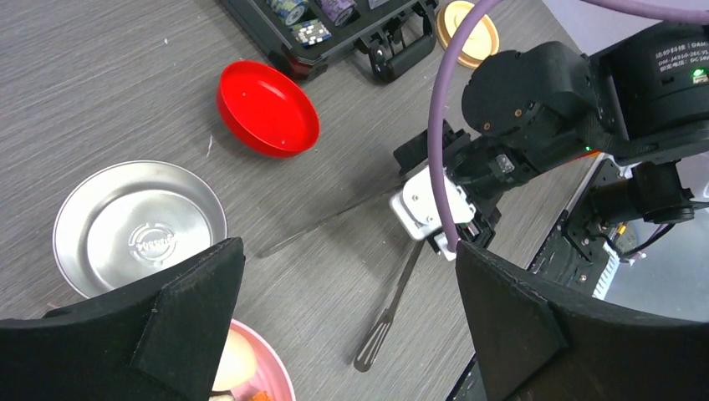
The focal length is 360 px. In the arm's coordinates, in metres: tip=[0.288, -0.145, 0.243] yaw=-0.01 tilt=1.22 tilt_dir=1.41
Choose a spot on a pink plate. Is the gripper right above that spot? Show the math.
Pink plate: pixel (272, 380)
Spot straight below the gripper: (264, 289)
Gap right in the picture: about 0.010 m
Gap up in the picture: about -0.080 m
Picture right, in the arm's axes = (cos(yaw), sin(yaw)) = (cos(-0.01), sin(-0.01)) = (1.000, -0.010)
Picture up, in the arm's axes = (-sin(yaw), cos(yaw)) = (0.010, 1.000)
Move = gap right * picture right + gap up * picture up = 0.010 * (1.000, -0.010) + (-0.080) * (0.010, 1.000) = (0.009, -0.080) m
New position = tip + move = (0.288, -0.145) + (0.009, -0.080) = (0.297, -0.225) m
Distance to move = sqrt(0.009^2 + (-0.080)^2) = 0.081 m
Lined up (within 0.02 m)? 0.081 >= 0.02, so no
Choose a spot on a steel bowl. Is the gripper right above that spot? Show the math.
Steel bowl: pixel (141, 217)
Spot straight below the gripper: (264, 289)
Gap right in the picture: about -0.115 m
Gap up in the picture: about 0.058 m
Picture right, in the arm's axes = (cos(yaw), sin(yaw)) = (cos(-0.01), sin(-0.01)) = (1.000, -0.010)
Picture up, in the arm's axes = (-sin(yaw), cos(yaw)) = (0.010, 1.000)
Move = gap right * picture right + gap up * picture up = -0.115 * (1.000, -0.010) + 0.058 * (0.010, 1.000) = (-0.114, 0.059) m
New position = tip + move = (0.288, -0.145) + (-0.114, 0.059) = (0.174, -0.086) m
Distance to move = sqrt((-0.114)^2 + 0.059^2) = 0.128 m
Lined up (within 0.02 m)? 0.128 >= 0.02, so no
